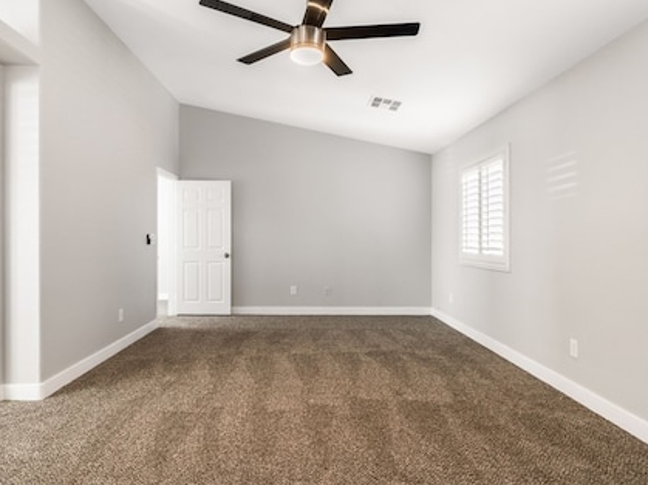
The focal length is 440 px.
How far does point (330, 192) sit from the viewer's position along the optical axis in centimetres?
687

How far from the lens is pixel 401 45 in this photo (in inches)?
142

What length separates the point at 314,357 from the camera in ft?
13.9

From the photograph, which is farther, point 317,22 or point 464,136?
point 464,136

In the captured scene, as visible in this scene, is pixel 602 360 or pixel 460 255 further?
pixel 460 255

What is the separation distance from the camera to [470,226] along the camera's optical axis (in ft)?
18.0

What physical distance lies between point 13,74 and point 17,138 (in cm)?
44

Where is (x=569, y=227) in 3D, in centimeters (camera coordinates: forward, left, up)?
(347, -183, 10)

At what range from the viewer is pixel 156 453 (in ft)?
7.16

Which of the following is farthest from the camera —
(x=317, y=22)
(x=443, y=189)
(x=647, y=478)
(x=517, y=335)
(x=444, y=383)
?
(x=443, y=189)

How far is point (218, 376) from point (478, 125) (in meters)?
3.95

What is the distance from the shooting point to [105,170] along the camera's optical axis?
13.2 ft

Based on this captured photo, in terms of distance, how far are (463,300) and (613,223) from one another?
2.82 metres

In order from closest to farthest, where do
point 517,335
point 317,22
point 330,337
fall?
1. point 317,22
2. point 517,335
3. point 330,337

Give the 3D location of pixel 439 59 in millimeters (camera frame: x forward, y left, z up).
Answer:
(3749, -931, 1487)

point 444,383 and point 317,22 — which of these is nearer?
point 317,22

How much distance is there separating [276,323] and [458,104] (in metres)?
3.49

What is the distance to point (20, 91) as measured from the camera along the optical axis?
9.68 ft

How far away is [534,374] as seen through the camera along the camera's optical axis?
380 centimetres

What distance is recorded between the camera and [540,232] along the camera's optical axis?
3.88m

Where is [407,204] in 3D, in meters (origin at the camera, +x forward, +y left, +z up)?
(7.00, -1.28, 0.57)

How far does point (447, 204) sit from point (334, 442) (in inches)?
180

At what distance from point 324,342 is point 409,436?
2457 mm
